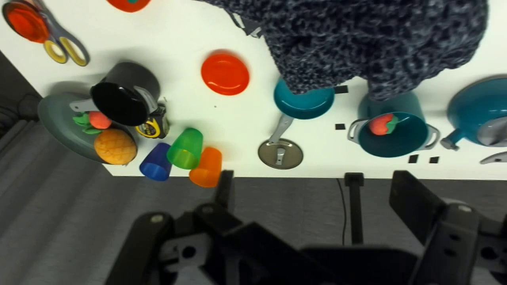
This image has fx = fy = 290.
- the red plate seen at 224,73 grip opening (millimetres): 94
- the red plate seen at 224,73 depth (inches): 22.2
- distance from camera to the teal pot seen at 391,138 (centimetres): 55.5
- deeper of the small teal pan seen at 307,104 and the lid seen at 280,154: lid
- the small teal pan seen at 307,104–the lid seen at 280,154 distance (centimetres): 18.2
